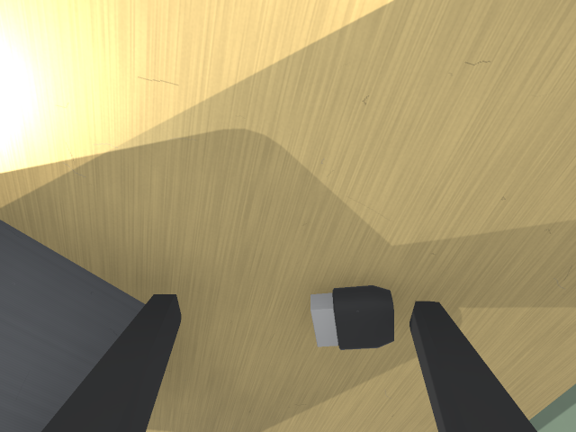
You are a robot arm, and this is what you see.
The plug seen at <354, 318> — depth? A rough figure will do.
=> It's about 5 in away.
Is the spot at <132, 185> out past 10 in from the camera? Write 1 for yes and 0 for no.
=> 0
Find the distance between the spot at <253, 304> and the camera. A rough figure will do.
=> Approximately 6 in.
